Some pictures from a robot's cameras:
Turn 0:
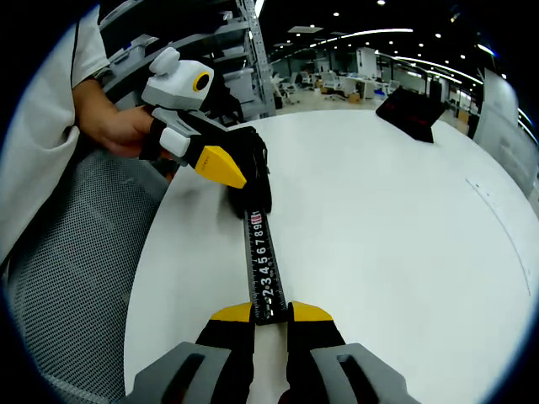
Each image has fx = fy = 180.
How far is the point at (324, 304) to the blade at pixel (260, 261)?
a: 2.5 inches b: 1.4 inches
a: 2.5 inches
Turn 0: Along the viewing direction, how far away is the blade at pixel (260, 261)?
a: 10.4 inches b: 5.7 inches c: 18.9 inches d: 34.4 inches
b: 5.7 inches
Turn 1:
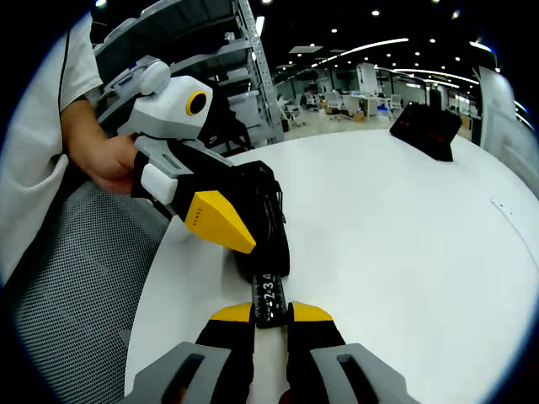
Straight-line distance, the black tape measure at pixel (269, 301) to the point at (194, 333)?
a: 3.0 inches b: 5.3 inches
a: 3.0 inches
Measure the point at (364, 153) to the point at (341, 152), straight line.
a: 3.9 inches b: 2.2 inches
b: 2.2 inches
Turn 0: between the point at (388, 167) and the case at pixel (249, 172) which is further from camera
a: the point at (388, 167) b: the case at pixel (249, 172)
a: the point at (388, 167)
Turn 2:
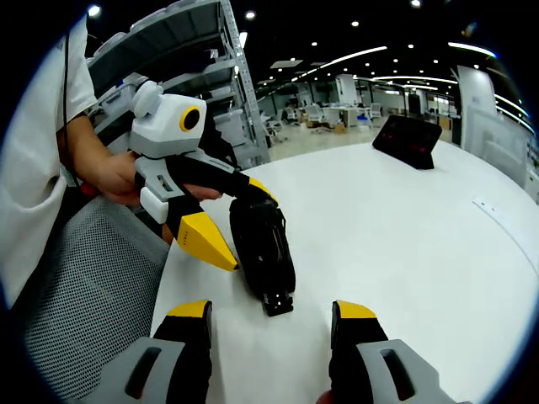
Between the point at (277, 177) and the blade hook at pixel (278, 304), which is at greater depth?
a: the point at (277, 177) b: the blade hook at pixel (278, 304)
a: the point at (277, 177)
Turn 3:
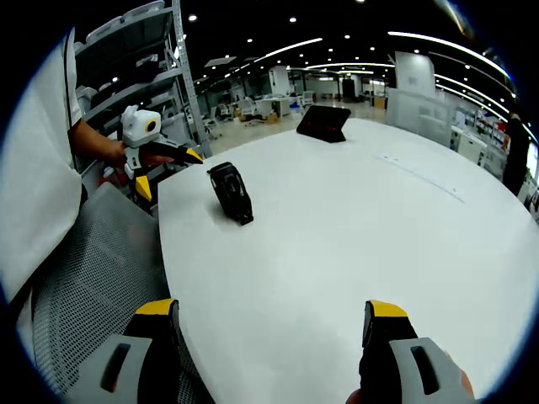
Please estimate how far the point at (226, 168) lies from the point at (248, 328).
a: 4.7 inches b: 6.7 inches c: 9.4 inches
c: 9.4 inches
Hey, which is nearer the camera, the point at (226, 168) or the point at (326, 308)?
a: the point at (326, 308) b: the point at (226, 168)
a: the point at (326, 308)
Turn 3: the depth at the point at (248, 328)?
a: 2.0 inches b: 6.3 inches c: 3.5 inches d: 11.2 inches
b: 6.3 inches
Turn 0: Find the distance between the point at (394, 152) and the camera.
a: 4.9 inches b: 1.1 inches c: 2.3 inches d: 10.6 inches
d: 10.6 inches
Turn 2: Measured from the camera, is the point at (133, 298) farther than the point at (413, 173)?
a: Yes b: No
b: No
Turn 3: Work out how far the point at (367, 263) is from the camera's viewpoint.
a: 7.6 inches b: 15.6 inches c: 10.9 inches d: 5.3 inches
a: 7.6 inches
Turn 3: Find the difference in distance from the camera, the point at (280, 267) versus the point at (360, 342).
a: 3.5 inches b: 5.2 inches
a: 3.5 inches
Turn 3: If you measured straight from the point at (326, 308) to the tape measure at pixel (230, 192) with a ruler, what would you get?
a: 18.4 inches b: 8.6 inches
b: 8.6 inches
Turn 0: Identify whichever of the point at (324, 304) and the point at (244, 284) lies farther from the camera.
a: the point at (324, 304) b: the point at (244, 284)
b: the point at (244, 284)
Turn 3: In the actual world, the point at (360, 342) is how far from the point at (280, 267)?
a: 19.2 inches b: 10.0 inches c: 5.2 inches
c: 5.2 inches
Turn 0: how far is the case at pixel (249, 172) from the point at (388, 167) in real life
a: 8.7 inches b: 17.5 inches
a: 8.7 inches
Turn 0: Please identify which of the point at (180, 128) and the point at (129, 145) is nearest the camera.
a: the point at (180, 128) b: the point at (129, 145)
a: the point at (180, 128)
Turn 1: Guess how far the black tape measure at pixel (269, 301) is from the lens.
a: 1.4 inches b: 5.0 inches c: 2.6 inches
b: 5.0 inches
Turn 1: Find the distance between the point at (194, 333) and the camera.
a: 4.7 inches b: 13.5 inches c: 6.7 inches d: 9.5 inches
a: 4.7 inches
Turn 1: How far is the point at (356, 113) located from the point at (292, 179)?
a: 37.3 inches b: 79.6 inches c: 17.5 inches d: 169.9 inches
d: 169.9 inches
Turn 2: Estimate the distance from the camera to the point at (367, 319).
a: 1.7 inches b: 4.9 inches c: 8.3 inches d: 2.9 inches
d: 2.9 inches
